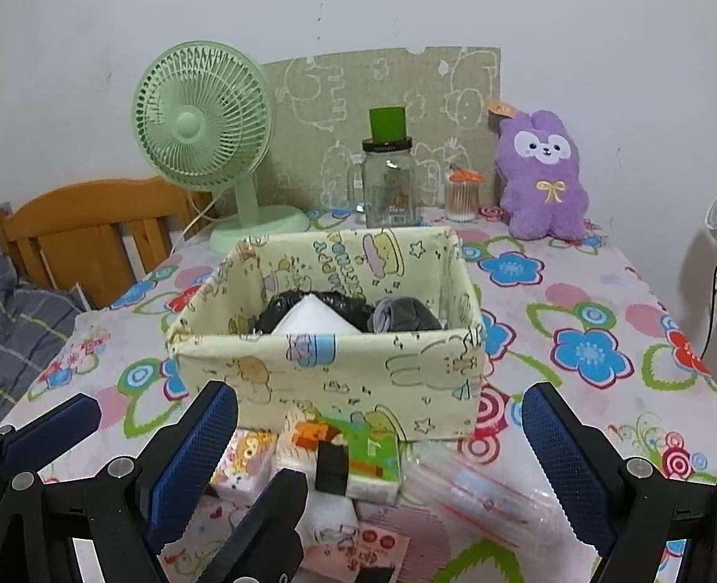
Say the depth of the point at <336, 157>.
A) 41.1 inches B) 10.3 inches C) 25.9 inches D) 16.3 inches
C
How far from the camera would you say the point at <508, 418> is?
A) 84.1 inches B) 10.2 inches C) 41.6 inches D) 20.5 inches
B
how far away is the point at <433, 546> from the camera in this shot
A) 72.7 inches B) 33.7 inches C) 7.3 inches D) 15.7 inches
C
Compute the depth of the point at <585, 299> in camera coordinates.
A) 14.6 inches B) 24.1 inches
A
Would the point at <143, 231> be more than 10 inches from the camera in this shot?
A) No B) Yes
B
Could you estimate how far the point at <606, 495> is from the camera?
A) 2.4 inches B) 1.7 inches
A
